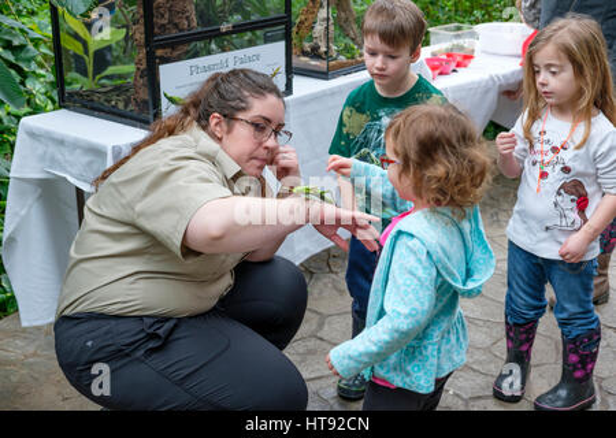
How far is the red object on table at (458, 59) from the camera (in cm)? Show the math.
Opposite edges: (444, 54), (474, 56)
Actual span: about 17.1 cm
Apparent span = sqrt((474 - 444)^2 + (56 - 54)^2) = 30 px
Focal length: about 710 px
Depth = focal length * actual span / apparent span = 710 * 17.1 / 30 = 404.7 cm
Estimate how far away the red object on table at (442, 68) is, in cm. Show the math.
Opposite edges: (425, 62), (455, 62)
Actual span: about 16.6 cm
Apparent span = 455 - 425 = 30 px
Depth = focal length * actual span / apparent span = 710 * 16.6 / 30 = 392.9 cm
